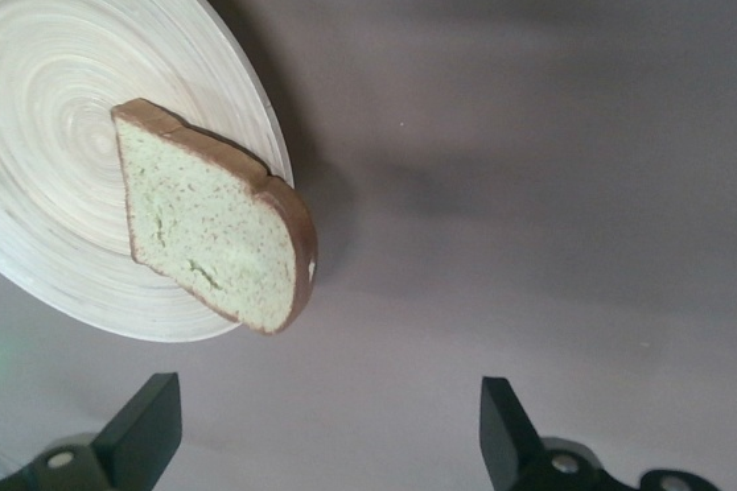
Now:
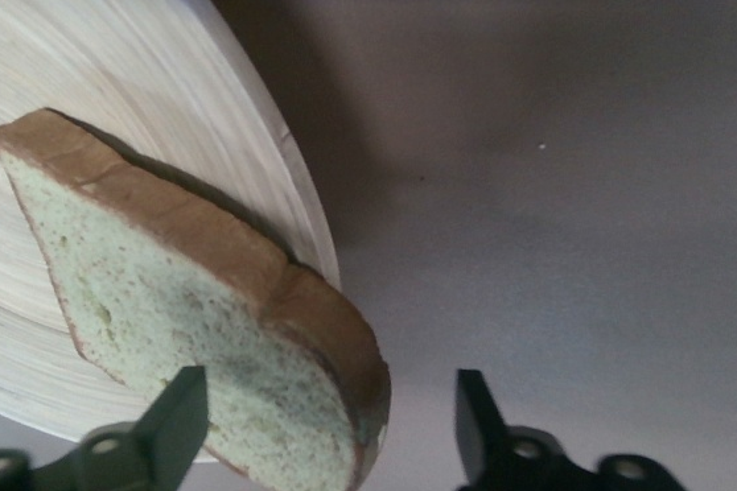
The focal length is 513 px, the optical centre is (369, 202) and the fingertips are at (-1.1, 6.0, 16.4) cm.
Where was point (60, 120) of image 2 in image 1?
[148, 104]
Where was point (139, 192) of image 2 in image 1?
[193, 138]
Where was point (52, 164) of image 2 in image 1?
[147, 123]
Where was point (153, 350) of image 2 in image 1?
[188, 237]
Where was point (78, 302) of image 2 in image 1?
[142, 215]
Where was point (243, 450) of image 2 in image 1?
[236, 298]
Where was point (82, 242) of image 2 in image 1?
[155, 169]
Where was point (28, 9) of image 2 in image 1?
[143, 44]
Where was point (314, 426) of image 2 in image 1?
[276, 260]
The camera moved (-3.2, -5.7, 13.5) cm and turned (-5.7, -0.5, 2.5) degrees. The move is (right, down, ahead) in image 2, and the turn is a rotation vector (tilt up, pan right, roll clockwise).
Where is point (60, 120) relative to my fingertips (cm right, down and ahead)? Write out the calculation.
Match in image 1: (148, 104)
Lens distortion: small
With the camera's turn undone = (148, 104) rotated by (5.7, 0.5, -2.5) degrees = (143, 60)
Parallax in x = 143 - 60 = 83 px
Pixels from centre = 143 - 369 = -226 px
Depth = (focal length * move right - pixels from centre * move ahead) / parallax = (513 * (-3.2) - (-226) * 13.5) / 83 = (-1641.6 - (-3051)) / 83 = 1409.4 / 83 = 17.0 cm
Right of the camera ~ -10.4 cm
Down from the camera ~ -2.8 cm
Offset = (right, down, depth) - fingertips = (-10.4, -2.8, 17.0) - (-1.1, 6.0, 16.4) = (-9.3, -8.8, 0.6) cm
Between the fingers? no
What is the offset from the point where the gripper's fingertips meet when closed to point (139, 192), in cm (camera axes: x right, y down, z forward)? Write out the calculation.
Match in image 1: (193, 138)
Lens distortion: small
With the camera's turn undone = (193, 138) rotated by (5.7, 0.5, -2.5) degrees = (191, 93)
Parallax in y = 93 - 192 = -99 px
Pixels from centre = 93 - 202 = -109 px
Depth = (focal length * move down - pixels from centre * move ahead) / parallax = (513 * (-5.7) - (-109) * 13.5) / (-99) = (-2924.1 - (-1471.5)) / (-99) = -1452.6 / (-99) = 14.7 cm
Right of the camera = (x - centre x) * depth / focal length = (139 - 369) * 14.7 / 513 = -6.6 cm
Down from the camera = (y - centre y) * depth / focal length = (192 - 202) * 14.7 / 513 = -0.3 cm
Offset = (right, down, depth) - fingertips = (-6.6, -0.3, 14.7) - (-1.1, 6.0, 16.4) = (-5.5, -6.3, -1.7) cm
Between the fingers? no
